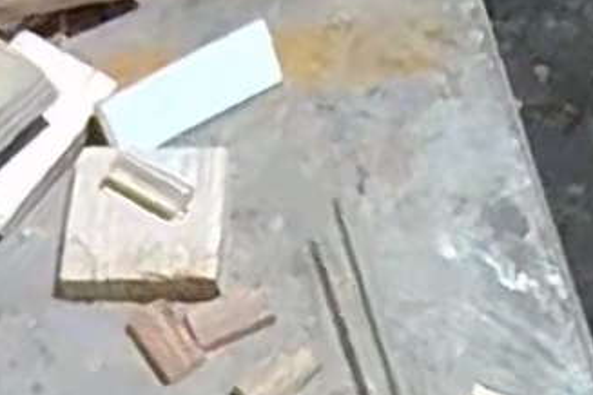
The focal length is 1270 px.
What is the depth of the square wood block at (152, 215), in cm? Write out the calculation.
Edge pixels: (63, 221), (225, 221)
Real size: about 7.5 cm
Size in pixels = 225 - 63 = 162 px
Distance from the camera = focal length * real size / size in pixels = 1270 * 7.5 / 162 = 58.8 cm
